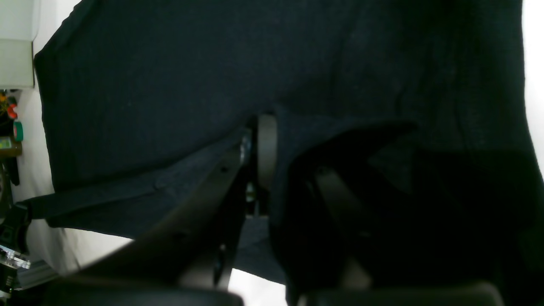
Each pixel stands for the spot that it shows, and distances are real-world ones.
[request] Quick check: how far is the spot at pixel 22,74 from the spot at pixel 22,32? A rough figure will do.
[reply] ~9 centimeters
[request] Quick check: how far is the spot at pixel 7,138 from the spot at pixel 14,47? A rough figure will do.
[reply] ~32 centimeters
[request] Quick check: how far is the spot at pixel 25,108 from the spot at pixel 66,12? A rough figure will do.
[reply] ~35 centimeters
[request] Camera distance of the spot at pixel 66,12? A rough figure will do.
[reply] ~41 centimeters
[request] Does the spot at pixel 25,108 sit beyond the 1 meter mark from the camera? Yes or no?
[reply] no
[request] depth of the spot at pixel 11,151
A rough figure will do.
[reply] ~65 centimeters
